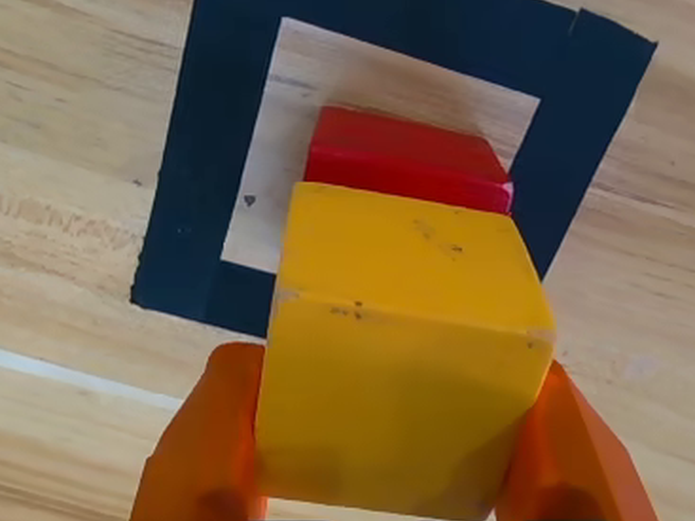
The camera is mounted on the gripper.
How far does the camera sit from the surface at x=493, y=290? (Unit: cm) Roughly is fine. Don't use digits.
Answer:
Eleven centimetres.
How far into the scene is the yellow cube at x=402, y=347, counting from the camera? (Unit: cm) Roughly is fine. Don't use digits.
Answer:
Eleven centimetres.
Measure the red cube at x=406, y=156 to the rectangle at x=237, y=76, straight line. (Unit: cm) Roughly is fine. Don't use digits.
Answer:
Five centimetres.
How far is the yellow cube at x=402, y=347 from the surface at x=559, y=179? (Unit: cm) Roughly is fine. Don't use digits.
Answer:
Nine centimetres.
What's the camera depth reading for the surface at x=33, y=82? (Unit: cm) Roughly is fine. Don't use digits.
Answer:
Eighteen centimetres.
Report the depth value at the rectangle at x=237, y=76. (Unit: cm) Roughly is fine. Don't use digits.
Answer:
Eighteen centimetres.
